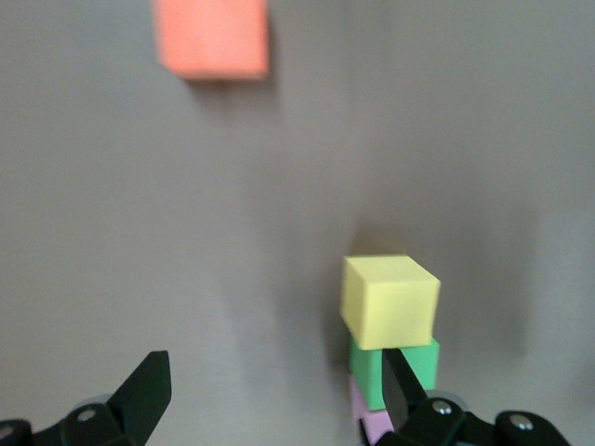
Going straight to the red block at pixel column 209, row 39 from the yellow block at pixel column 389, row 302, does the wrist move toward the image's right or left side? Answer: left
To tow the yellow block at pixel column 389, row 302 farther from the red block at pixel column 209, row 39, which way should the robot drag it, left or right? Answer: right
